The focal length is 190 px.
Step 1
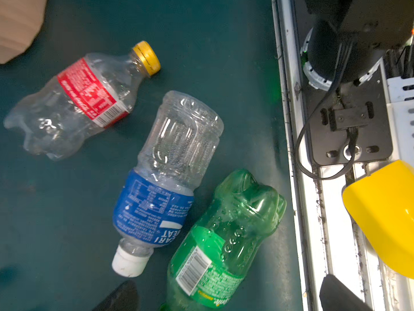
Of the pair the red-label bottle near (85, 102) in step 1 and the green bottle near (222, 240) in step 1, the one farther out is the red-label bottle.
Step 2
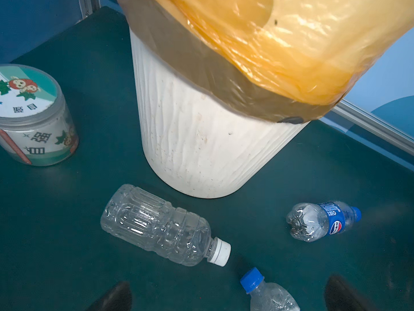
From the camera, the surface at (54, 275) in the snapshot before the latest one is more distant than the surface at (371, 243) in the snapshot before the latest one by 94 millimeters.
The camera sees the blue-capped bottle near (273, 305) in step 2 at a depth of 219 millimeters.
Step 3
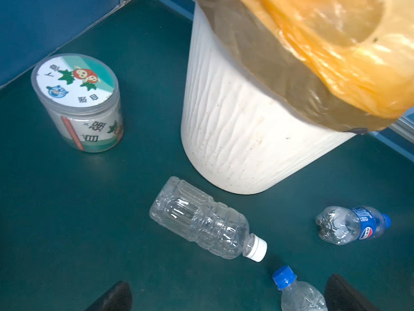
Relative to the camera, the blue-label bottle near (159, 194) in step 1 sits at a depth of 162 millimeters.
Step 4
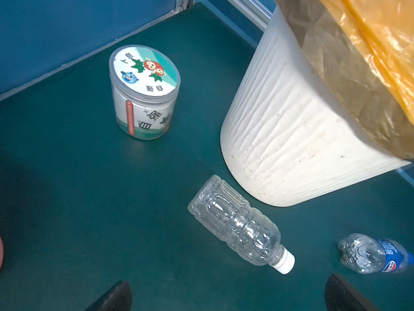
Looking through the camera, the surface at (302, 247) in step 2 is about 318 millimeters away.
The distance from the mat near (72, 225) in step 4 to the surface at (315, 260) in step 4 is 354 millimeters.
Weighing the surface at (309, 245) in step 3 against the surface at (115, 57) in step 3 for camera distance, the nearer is the surface at (309, 245) in step 3.
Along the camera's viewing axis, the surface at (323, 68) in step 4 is 146 millimeters out.
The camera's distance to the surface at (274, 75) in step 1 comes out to 216 millimeters.
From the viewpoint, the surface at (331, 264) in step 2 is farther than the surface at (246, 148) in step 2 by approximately 114 millimeters.
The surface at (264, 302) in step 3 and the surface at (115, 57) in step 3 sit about 457 millimeters from each other.
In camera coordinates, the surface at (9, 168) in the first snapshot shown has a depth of 291 millimeters.
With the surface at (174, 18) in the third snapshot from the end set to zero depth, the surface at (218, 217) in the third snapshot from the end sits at 180 millimeters.
